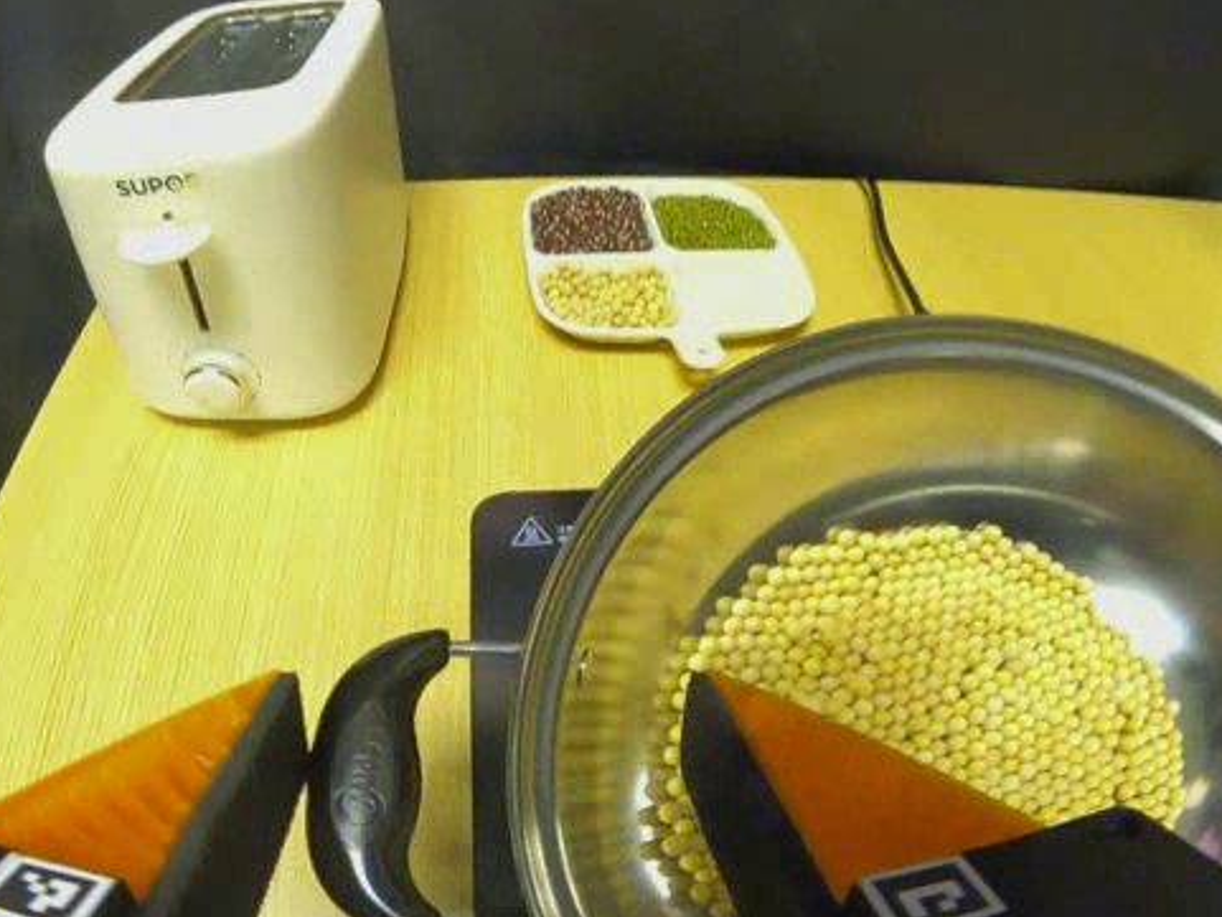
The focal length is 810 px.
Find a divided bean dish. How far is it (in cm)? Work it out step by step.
Location: (664, 255)
Edges: (529, 274), (809, 274)
Span in the image = 809 − 529 = 280 px
Actual span ≈ 15.3 cm
Depth = focal length × actual span ÷ span in the image = 810 × 15.3 ÷ 280 = 44.3 cm
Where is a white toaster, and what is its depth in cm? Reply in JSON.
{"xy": [235, 201], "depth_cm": 28.4}
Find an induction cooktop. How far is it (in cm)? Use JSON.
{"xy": [511, 549], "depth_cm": 26.1}
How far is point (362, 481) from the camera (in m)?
0.336
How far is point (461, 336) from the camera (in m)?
0.406
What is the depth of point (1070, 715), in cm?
17.6
